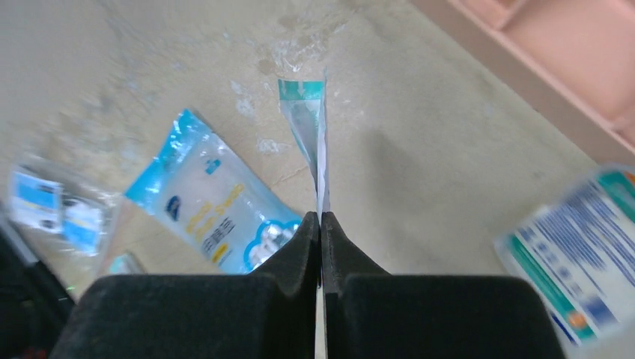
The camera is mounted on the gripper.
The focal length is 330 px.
how far past the spot at pixel [612, 182] is the spot at pixel [50, 117], depth-wise
Around 11.2 cm.
Depth estimate for the spot at pixel [208, 214], please.
Around 25.5 cm.
What's the distance from my viewpoint to the spot at pixel [607, 264]?
Around 19.6 cm.
Tell me if the spot at pixel [535, 228] is beyond 10 cm from the camera.
Yes.
distance from camera to the spot at pixel [254, 166]?
Around 26.0 cm.
